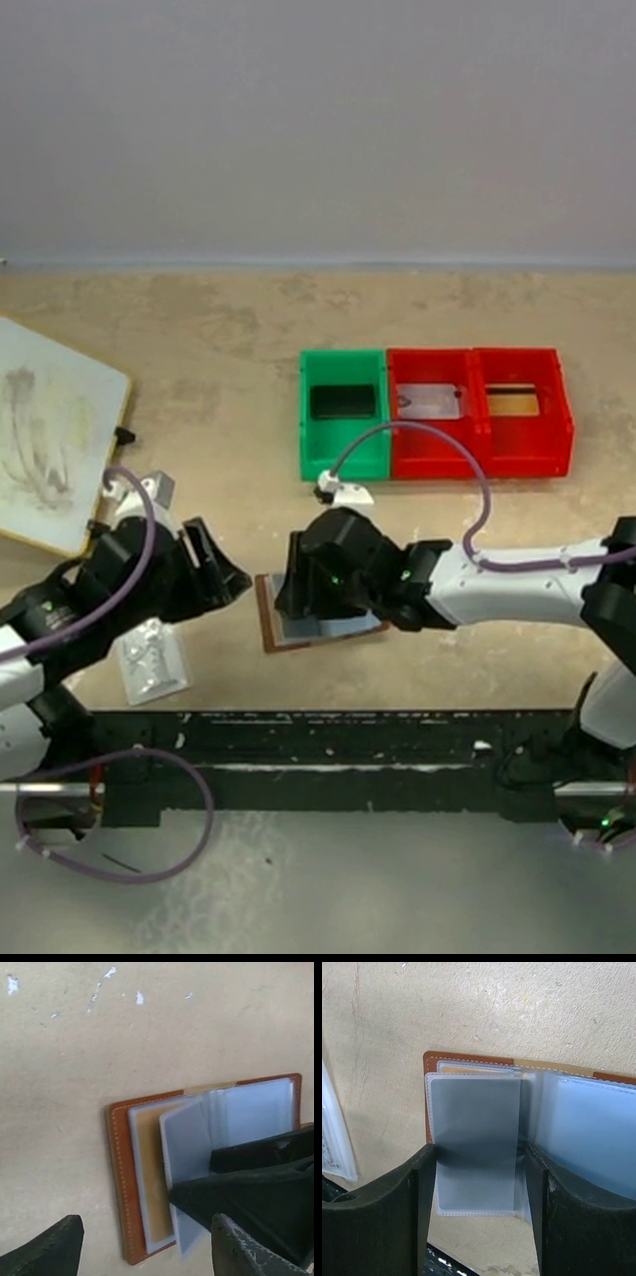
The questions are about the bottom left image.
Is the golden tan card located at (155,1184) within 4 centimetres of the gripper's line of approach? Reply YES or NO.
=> NO
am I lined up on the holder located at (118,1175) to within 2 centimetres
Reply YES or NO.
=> NO
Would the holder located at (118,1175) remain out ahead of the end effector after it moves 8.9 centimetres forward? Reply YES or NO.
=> NO
